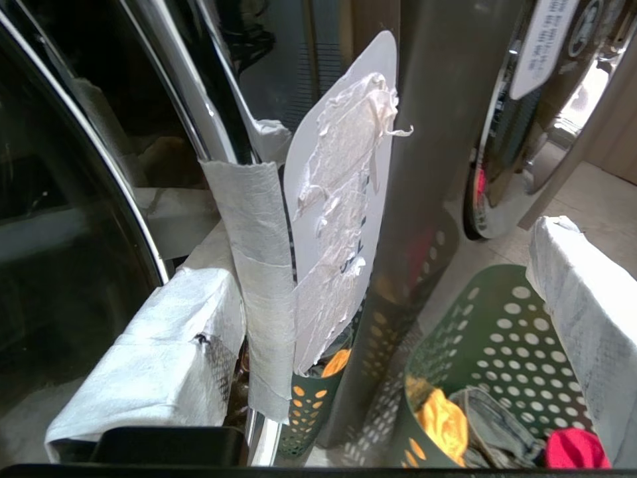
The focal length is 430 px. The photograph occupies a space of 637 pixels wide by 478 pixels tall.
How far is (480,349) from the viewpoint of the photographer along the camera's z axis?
21.00 inches

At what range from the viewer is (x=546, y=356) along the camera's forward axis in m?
0.485

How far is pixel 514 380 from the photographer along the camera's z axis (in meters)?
0.525

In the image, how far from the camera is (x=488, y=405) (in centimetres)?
56.1

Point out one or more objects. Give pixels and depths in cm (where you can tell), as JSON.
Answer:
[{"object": "torn white sticker", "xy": [342, 199]}, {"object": "basket", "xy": [501, 332], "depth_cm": 50.5}]

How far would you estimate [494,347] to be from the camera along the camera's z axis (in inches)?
20.49

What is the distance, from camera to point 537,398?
0.517 meters

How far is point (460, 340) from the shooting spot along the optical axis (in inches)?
21.47

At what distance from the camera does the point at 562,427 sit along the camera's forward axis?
0.513m
